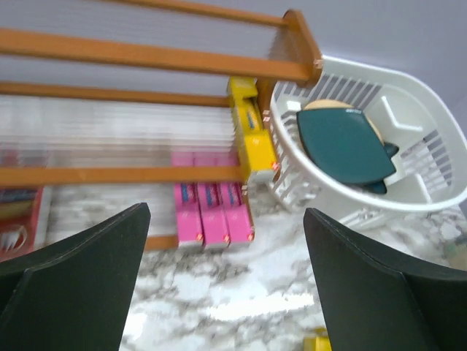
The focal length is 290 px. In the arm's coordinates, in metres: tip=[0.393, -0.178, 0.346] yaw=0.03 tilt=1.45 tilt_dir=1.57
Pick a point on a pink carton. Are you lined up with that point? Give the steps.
Pink carton: at (190, 238)
Going straight down, the gripper lands at: (170, 309)
Gap right in the image: about 0.014 m
Gap up in the image: about 0.088 m
Image right, in the arm's axes = (cos(yaw), sin(yaw)) = (cos(0.03), sin(0.03)) = (1.000, 0.030)
Image up, in the arm's axes = (-sin(yaw), cos(yaw)) = (-0.030, 1.000)
Move = gap right * image right + gap up * image up = 0.014 * (1.000, 0.030) + 0.088 * (-0.030, 1.000) = (0.011, 0.088) m
Target = tip + move = (0.393, -0.178) + (0.011, 0.088) = (0.404, -0.090) m
Length of the move = sqrt(0.011^2 + 0.088^2) = 0.089 m
Lined up (within 0.02 m)? 0.089 >= 0.02, so no
